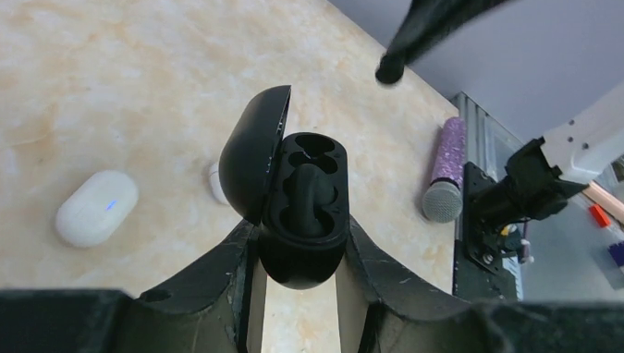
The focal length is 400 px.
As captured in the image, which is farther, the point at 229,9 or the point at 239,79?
the point at 229,9

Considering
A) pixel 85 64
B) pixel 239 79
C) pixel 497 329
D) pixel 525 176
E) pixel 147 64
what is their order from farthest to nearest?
pixel 525 176 → pixel 239 79 → pixel 147 64 → pixel 85 64 → pixel 497 329

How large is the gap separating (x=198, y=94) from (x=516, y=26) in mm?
603

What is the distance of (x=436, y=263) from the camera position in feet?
1.678

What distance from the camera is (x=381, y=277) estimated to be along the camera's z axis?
0.086 meters

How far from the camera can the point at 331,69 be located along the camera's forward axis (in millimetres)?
603

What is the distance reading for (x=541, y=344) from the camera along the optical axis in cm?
3.2

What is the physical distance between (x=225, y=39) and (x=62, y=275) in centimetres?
33.8

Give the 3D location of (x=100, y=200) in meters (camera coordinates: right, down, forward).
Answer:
(-0.157, 0.018, 0.290)

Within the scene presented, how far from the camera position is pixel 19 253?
0.869 feet

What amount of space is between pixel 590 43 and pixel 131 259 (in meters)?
0.810

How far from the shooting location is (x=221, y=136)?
417 millimetres

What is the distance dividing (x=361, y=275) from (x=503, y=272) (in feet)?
1.843

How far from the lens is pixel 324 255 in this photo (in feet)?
0.338

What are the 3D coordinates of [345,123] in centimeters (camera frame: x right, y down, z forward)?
(4.5, -7.3, 55.3)

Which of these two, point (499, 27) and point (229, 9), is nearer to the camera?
point (229, 9)

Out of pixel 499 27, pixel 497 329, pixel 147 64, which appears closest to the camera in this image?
pixel 497 329

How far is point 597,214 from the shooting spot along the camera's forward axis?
879 millimetres

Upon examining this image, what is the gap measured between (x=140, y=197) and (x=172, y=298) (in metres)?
0.290

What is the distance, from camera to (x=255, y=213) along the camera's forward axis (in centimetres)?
10.2

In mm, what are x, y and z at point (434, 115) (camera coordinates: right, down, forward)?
(216, -108, 714)

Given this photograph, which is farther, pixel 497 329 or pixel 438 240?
pixel 438 240
